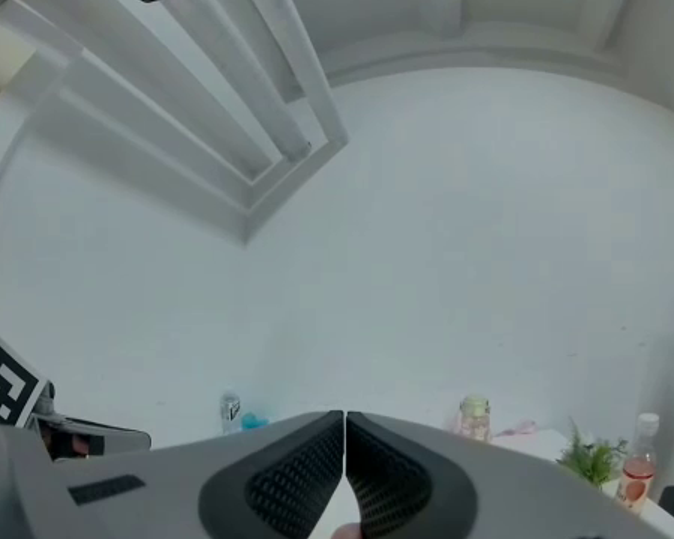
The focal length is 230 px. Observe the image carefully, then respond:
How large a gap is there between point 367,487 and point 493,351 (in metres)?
0.761

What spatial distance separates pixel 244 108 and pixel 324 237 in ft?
2.186

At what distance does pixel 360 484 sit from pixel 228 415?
0.871 m

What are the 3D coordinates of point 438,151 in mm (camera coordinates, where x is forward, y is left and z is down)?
(872, -415, -507)

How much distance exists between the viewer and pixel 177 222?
0.738 metres

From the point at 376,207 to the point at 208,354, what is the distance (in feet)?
2.814

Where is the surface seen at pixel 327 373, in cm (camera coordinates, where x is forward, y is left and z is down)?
(77.7, 3.9, 38.2)

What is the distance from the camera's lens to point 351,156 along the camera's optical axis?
1.004m

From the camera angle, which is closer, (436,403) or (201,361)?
(436,403)

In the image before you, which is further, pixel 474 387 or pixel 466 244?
pixel 466 244

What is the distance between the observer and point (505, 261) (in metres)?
0.678

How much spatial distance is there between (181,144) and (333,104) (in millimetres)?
616

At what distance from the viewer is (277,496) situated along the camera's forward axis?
49mm

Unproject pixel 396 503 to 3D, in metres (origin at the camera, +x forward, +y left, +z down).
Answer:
(0.052, -0.020, 0.080)

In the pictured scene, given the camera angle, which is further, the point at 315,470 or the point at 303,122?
the point at 303,122

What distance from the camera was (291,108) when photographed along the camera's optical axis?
125.3 centimetres

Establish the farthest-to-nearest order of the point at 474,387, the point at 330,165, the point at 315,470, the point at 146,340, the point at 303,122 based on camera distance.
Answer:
the point at 303,122 > the point at 330,165 > the point at 474,387 > the point at 146,340 > the point at 315,470

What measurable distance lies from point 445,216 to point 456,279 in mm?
241

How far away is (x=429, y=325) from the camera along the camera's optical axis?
708 millimetres

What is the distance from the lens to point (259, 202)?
3.636ft

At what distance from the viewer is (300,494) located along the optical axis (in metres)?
0.057

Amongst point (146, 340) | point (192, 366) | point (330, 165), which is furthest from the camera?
point (330, 165)

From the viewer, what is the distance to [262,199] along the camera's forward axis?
110.8 cm
